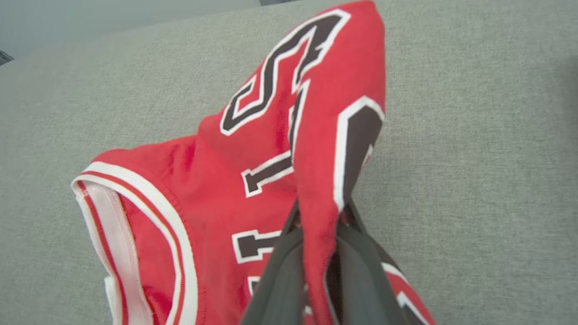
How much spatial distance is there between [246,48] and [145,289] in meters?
0.23

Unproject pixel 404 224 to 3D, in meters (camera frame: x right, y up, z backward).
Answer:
(0.071, -0.039, -0.163)

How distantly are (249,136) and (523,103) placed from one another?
18.8 centimetres

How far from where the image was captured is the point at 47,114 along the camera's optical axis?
1.091ft

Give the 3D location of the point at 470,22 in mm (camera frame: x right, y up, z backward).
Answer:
(155, 121, -221)

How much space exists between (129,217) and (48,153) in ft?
0.62

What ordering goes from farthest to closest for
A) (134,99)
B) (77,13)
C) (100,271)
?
(77,13)
(134,99)
(100,271)

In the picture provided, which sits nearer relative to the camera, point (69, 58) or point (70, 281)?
point (70, 281)

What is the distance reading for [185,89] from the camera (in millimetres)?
275

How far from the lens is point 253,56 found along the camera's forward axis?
0.896 feet

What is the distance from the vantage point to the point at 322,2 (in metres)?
0.30

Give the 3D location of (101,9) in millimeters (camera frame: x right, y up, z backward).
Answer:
(-475, 389, -724)

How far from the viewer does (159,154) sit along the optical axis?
0.19 m

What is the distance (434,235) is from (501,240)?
1.44 inches

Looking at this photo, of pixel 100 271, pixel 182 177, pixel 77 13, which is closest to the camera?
pixel 182 177

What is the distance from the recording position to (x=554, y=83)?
0.17 m

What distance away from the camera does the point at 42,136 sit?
0.32 metres

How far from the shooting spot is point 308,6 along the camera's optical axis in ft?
0.99

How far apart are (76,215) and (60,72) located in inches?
9.51

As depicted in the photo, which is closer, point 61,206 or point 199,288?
point 199,288

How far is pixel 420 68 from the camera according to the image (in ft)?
0.69

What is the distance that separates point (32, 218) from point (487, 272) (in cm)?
36.8

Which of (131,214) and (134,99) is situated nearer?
(131,214)
